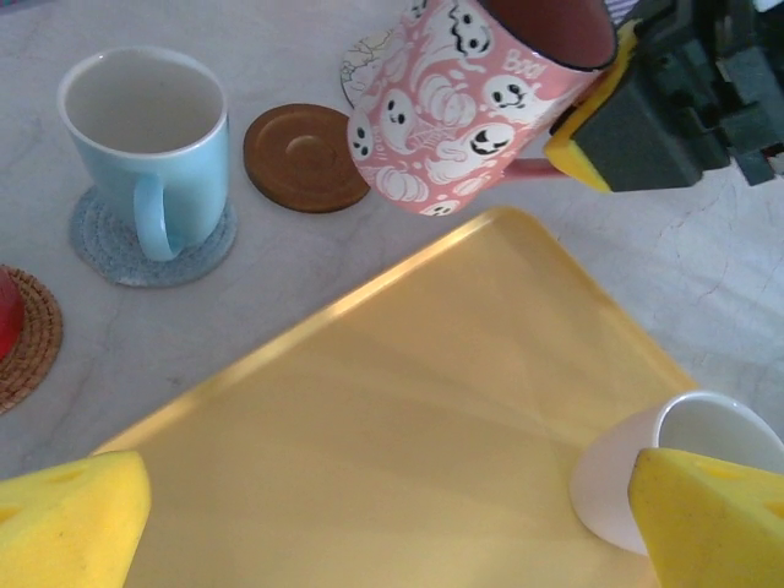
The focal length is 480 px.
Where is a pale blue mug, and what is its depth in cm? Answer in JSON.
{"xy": [142, 109], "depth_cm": 29.0}
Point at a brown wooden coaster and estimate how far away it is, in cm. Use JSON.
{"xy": [300, 165], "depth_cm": 38.5}
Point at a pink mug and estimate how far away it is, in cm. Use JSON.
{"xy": [478, 76], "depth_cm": 19.1}
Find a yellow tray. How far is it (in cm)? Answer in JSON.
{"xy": [393, 446], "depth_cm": 30.3}
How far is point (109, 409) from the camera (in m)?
0.279
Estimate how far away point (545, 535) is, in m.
0.297
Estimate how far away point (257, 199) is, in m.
0.370
